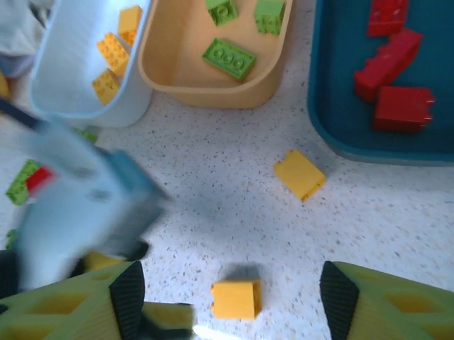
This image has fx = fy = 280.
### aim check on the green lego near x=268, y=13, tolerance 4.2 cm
no

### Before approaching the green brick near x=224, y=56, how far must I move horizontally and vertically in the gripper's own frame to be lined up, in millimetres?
You'd move 7 mm left and 51 mm up.

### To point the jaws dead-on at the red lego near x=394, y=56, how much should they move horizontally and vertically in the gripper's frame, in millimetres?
Aligning the claw with the red lego near x=394, y=56 in the tool frame takes 150 mm right and 57 mm up.

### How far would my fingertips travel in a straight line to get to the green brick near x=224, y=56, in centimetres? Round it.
About 30 cm from the green brick near x=224, y=56.

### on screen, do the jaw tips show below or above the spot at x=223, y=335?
In the picture, the jaw tips are above the spot at x=223, y=335.

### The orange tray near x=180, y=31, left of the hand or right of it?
Should be left.

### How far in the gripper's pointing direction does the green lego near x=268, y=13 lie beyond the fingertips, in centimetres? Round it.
The green lego near x=268, y=13: 29 cm.

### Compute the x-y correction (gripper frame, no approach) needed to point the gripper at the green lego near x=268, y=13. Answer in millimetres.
Aligning the claw with the green lego near x=268, y=13 in the end effector's frame takes 42 mm right and 96 mm up.

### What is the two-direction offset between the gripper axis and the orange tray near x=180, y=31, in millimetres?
It's 66 mm left and 79 mm up in the gripper's frame.

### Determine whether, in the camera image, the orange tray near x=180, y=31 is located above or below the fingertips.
The orange tray near x=180, y=31 appears above the fingertips in the camera image.

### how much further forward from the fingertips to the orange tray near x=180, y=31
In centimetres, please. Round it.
Around 34 cm forward.

